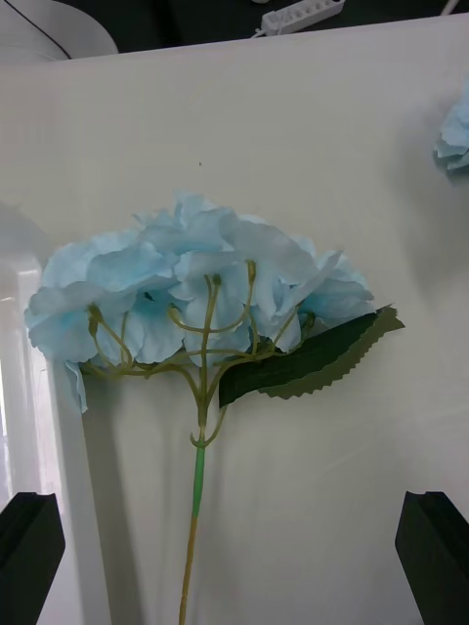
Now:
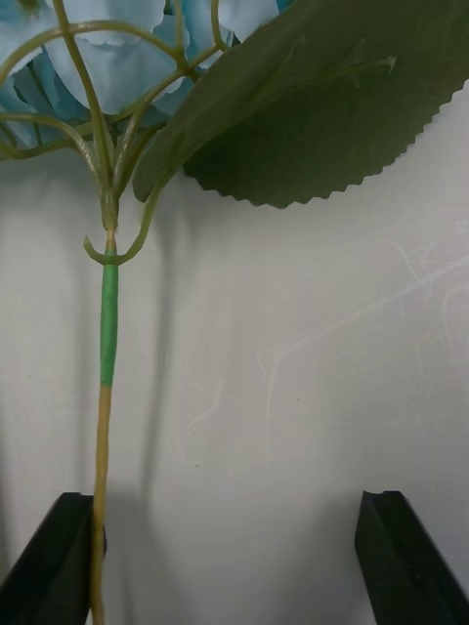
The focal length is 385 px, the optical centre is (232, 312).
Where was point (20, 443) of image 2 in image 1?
[143, 551]
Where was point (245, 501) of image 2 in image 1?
[275, 579]
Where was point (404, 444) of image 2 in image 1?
[358, 542]
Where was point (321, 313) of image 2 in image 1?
[314, 466]
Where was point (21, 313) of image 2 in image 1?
[139, 468]
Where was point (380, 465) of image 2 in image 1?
[346, 554]
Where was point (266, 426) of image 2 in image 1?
[285, 534]
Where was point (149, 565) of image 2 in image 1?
[223, 621]
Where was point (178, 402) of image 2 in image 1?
[236, 522]
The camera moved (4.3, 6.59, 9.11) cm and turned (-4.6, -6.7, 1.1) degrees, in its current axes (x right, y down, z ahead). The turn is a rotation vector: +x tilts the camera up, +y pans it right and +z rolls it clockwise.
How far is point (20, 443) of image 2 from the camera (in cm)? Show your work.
Match in image 1: (143, 551)
Lens distortion: small
Without the rotation = (143, 551) rotated by (4.6, 6.7, -1.1) degrees = (196, 507)
Parallax in x = 196 - 20 = 176 px
Pixels from centre = 196 - 232 = -36 px
Depth = (focal length × move right - pixels from centre × move ahead) / parallax = (385 × 4.3 - (-36) × 9.11) / 176 = (1655.5 - (-327.96)) / 176 = 1983.46 / 176 = 11.3 cm
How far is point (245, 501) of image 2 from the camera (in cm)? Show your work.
Match in image 1: (275, 579)
Lens distortion: small
Without the rotation = (275, 579) rotated by (4.6, 6.7, -1.1) degrees = (323, 539)
Parallax in x = 323 - 245 = 78 px
Pixels from centre = 323 - 232 = 91 px
Depth = (focal length × move right - pixels from centre × move ahead) / parallax = (385 × 4.3 - 91 × 9.11) / 78 = (1655.5 - 829.01) / 78 = 826.49 / 78 = 10.6 cm
